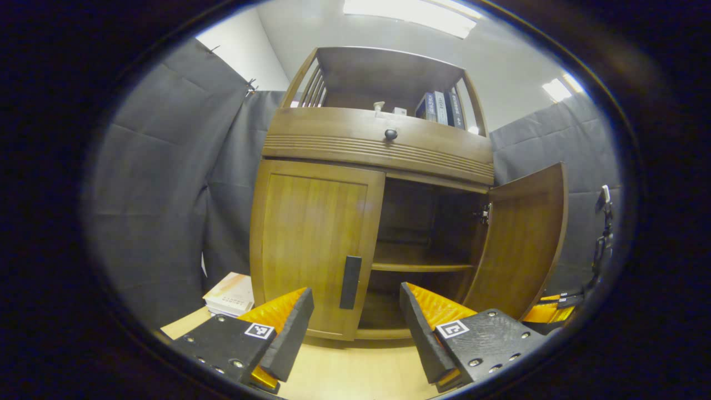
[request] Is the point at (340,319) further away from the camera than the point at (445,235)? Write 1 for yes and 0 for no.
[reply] 0
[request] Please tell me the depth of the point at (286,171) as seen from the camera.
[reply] Its depth is about 361 mm.
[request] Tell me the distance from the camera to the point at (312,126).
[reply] About 364 mm.
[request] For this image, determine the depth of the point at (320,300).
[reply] Looks like 364 mm.
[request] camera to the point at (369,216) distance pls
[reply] 361 mm or so.
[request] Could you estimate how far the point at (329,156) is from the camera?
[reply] Maybe 363 mm.
